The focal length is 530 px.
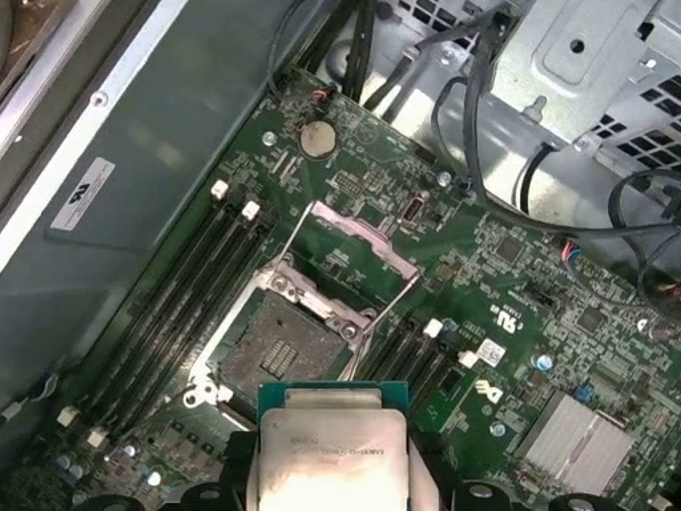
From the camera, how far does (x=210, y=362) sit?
0.950ft

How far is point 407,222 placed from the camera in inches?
11.72

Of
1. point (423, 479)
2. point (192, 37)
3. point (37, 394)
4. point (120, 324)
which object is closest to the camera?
point (423, 479)

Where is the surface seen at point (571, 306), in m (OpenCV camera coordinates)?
(0.127, 0.028, 0.299)

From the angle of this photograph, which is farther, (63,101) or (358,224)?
(358,224)

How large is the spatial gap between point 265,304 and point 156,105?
0.432 ft

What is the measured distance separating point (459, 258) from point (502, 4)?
0.129 m

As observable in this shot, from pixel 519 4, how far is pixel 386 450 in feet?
0.667

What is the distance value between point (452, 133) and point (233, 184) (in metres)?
0.131

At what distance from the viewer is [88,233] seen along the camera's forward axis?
206mm

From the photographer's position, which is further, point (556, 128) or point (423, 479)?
point (556, 128)

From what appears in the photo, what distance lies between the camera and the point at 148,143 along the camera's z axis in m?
0.206

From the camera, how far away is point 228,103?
0.260 m

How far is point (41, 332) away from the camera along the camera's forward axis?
0.743 ft

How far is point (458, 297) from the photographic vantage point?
0.298 metres

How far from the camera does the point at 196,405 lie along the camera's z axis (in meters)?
0.289

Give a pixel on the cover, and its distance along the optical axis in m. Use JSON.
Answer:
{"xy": [371, 238], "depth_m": 0.296}

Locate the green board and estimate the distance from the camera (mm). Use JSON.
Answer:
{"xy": [548, 322], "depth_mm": 299}

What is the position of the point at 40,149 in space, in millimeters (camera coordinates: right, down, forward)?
(-86, -30, 145)
